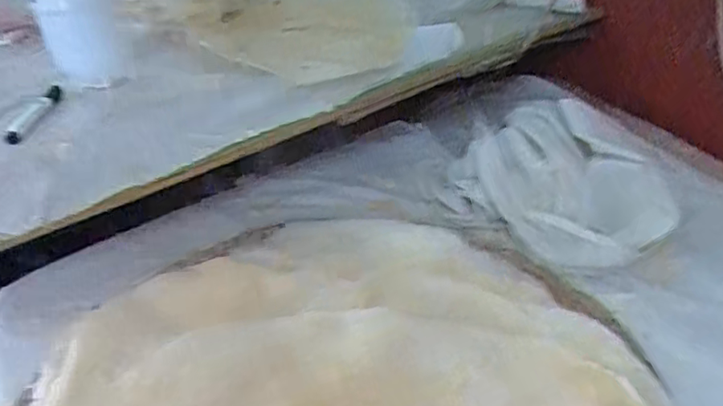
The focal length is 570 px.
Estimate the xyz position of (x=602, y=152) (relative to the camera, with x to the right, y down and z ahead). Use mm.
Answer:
(335, -70, 796)

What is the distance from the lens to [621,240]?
2.345 ft

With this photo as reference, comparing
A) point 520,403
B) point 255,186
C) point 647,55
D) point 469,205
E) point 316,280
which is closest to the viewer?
point 520,403

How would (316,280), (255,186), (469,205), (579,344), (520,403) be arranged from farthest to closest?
(255,186)
(469,205)
(316,280)
(579,344)
(520,403)

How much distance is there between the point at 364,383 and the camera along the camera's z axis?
1.916 ft

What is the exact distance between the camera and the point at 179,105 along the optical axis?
0.74 metres

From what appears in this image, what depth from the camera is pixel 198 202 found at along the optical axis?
2.811 feet

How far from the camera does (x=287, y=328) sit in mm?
631

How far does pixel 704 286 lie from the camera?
2.341ft

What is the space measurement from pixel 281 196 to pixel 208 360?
331 mm

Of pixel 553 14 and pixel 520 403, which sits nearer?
pixel 520 403

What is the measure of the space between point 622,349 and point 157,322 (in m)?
0.52

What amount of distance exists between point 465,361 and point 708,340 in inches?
11.82

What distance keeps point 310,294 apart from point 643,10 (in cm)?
79.5

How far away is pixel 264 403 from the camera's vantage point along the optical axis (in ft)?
1.87

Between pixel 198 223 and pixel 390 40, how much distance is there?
417 millimetres

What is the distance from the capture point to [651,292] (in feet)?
2.32

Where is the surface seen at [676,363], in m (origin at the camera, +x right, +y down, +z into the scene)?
(0.348, 0.178, 0.632)

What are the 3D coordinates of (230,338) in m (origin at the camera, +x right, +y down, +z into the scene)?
(-0.143, 0.147, 0.621)

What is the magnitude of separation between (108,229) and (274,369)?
40.4cm

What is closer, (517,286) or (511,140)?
(517,286)

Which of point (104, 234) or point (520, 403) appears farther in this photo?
point (104, 234)

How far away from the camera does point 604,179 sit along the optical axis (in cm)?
71.2
